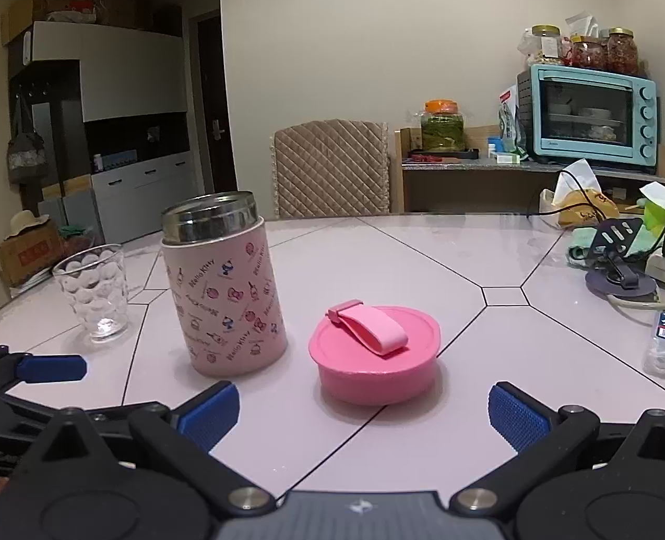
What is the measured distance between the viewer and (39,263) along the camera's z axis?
5.530ft

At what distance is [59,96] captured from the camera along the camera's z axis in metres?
1.85

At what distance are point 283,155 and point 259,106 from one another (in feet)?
1.00

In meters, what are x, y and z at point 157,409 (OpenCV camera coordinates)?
(-0.048, 0.037, 0.094)

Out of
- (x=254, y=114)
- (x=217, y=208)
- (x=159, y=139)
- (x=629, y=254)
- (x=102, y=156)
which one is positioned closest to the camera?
(x=217, y=208)

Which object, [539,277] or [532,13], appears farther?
[532,13]

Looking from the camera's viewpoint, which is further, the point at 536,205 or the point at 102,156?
the point at 102,156

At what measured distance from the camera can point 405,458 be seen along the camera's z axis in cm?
19.1

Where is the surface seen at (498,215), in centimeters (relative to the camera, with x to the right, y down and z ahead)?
(28.8, -9.9, 63.5)

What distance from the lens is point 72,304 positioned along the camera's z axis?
1.078ft

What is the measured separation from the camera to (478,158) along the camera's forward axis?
1128mm

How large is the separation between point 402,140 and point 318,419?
962 mm

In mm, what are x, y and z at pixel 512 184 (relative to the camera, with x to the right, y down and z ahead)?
(614, -302, 1220)

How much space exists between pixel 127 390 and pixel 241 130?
140.7cm

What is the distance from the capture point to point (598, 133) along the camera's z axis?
3.031ft

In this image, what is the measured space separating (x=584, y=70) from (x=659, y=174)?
394 mm

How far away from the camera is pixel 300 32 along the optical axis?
128.9 cm

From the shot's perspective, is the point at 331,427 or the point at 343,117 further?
the point at 343,117

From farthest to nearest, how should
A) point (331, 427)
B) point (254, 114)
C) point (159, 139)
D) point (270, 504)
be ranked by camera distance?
point (159, 139) → point (254, 114) → point (331, 427) → point (270, 504)

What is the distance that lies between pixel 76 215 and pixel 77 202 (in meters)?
0.09

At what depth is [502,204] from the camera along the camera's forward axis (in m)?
1.26

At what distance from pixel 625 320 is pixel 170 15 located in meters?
3.59

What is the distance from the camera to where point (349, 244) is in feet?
1.83
